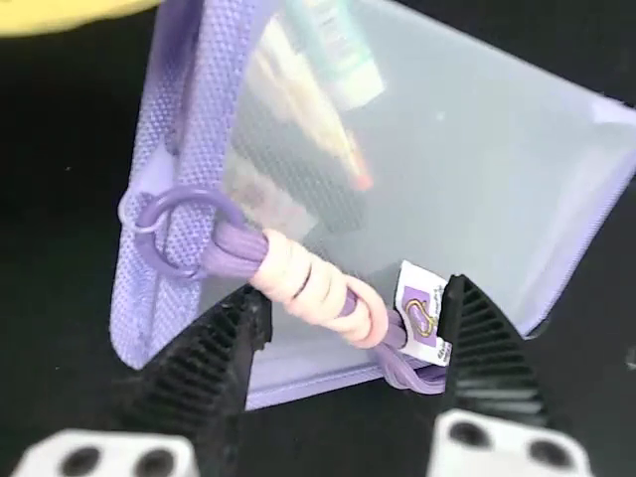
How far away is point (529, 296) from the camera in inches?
9.29

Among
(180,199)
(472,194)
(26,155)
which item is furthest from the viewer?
(472,194)

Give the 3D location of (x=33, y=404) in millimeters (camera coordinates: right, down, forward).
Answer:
(-113, 64, 173)

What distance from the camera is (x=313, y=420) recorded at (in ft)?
0.69

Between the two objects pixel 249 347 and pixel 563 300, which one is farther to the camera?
pixel 563 300

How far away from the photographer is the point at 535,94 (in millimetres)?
205

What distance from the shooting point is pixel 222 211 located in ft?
0.37

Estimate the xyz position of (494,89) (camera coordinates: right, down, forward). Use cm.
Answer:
(7.5, -6.6, 19.8)

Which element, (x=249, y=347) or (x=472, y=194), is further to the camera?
(x=472, y=194)

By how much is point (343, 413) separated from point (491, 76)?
169 mm

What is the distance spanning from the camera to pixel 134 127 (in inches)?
6.24

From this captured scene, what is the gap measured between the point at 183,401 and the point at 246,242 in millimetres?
43

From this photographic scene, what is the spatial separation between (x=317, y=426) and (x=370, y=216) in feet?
0.34

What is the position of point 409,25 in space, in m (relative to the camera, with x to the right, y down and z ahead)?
(0.034, -0.085, 0.179)

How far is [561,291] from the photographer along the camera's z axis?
0.24 meters

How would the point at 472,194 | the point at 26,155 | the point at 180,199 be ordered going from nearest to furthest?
1. the point at 180,199
2. the point at 26,155
3. the point at 472,194

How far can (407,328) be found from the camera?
0.18 m

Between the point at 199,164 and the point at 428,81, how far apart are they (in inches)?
4.62

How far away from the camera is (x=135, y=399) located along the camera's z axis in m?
0.08

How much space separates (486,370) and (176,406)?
61mm

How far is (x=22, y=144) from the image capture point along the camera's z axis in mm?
151

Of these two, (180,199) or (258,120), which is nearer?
(180,199)

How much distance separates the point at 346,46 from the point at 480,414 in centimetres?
14.2
